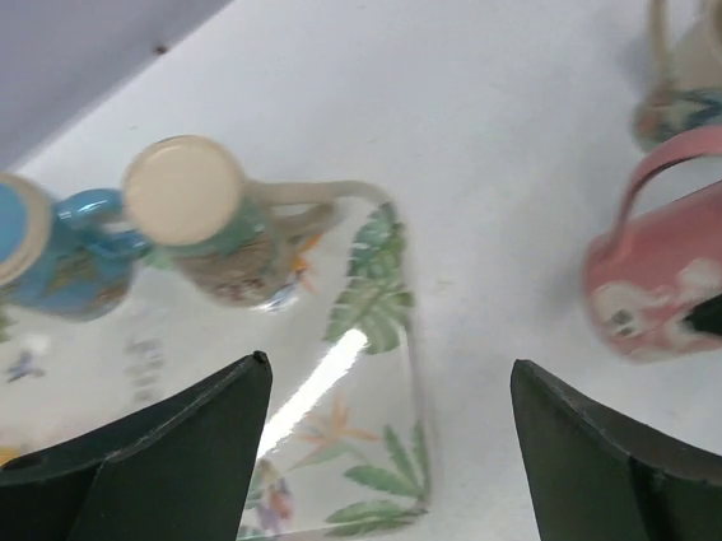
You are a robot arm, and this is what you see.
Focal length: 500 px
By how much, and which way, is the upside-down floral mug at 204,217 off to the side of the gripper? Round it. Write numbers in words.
Left twelve centimetres

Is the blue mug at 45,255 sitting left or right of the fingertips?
Left

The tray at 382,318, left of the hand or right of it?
Left

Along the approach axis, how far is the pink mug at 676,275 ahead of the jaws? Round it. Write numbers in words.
Nine centimetres

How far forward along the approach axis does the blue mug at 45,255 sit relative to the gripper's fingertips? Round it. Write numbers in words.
Fifteen centimetres

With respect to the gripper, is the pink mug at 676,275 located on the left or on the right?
Right

